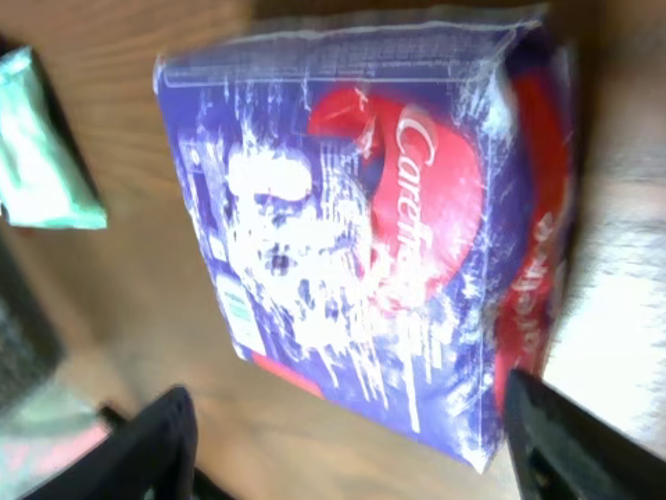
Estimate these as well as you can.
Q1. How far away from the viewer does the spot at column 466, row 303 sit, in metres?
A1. Around 0.106 metres.

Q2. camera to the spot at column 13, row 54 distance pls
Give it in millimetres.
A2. Around 330 millimetres.

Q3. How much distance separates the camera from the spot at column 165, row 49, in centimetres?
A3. Around 21.8 centimetres.

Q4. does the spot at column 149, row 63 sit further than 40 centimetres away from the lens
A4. No.

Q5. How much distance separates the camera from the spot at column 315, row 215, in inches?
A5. Around 4.7 inches.

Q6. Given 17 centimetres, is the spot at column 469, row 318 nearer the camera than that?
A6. Yes.

